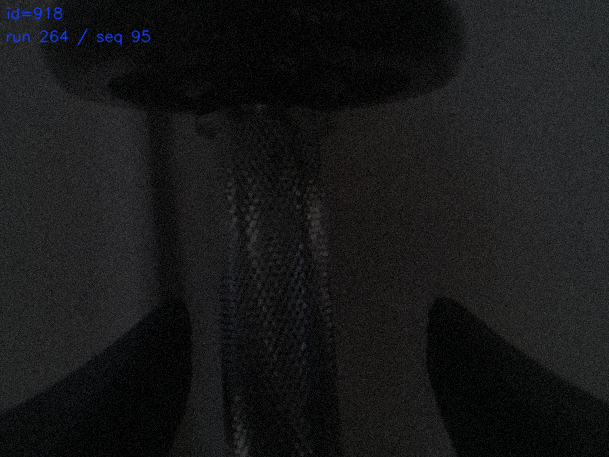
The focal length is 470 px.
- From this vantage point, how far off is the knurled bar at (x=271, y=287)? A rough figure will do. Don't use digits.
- Ninety-seven millimetres
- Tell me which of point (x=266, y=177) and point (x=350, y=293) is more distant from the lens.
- Point (x=350, y=293)
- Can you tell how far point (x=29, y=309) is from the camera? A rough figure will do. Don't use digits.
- One hundred forty-eight millimetres
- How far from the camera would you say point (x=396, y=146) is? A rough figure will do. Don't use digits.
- One hundred sixty-three millimetres
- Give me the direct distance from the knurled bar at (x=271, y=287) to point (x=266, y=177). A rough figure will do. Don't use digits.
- Twenty-three millimetres
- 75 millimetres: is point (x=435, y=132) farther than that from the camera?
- Yes
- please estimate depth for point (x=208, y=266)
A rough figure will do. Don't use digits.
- One hundred fifty-one millimetres
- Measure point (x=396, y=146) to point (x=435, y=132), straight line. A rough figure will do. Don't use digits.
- Fourteen millimetres
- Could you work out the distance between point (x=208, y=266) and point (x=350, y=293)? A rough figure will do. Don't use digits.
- Forty-seven millimetres
